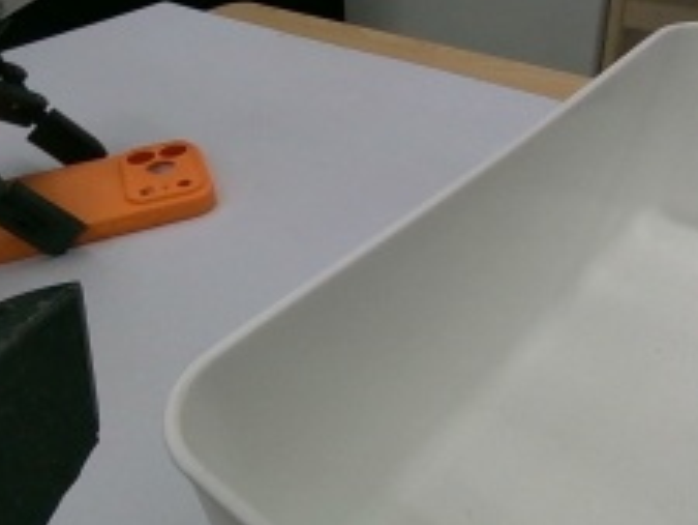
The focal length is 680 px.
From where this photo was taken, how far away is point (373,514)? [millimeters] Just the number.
205
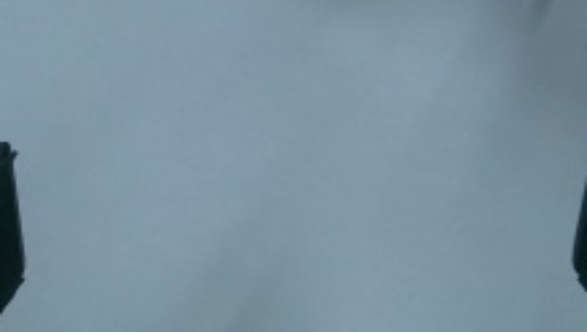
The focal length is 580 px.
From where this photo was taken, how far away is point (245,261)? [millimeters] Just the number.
203
